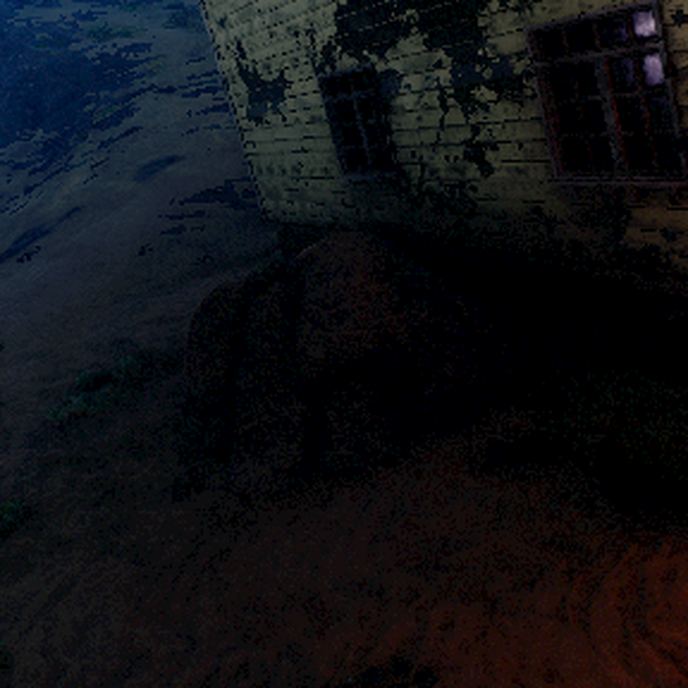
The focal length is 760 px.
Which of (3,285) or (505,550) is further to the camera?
(3,285)

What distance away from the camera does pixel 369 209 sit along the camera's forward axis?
10.5 meters

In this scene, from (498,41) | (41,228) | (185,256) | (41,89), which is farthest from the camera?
(41,89)

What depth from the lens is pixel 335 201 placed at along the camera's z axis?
11234 mm

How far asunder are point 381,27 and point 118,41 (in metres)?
26.5

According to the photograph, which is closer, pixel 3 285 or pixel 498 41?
pixel 498 41

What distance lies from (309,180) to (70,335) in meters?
5.47

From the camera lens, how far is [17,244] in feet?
65.9

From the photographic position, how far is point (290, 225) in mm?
12694

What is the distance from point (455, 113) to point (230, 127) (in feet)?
53.1

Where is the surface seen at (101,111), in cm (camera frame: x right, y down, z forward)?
(-908, -877, 2697)

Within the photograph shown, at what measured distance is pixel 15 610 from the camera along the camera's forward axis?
668cm

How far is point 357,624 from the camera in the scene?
218 inches

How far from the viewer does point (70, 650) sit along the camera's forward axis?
6054 millimetres

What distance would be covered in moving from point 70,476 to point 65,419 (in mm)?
1622

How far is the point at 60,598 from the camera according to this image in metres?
6.68

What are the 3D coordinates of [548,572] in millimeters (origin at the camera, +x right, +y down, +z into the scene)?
(1339, 1446, 5545)

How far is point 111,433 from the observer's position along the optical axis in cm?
942

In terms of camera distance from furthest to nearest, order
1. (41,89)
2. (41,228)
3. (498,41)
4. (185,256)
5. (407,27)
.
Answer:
(41,89), (41,228), (185,256), (407,27), (498,41)

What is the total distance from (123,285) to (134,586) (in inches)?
406

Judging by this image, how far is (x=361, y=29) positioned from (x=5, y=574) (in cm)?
693

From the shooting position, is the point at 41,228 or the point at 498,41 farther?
the point at 41,228

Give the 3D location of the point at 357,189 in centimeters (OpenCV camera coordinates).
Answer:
(17, -222, 1056)
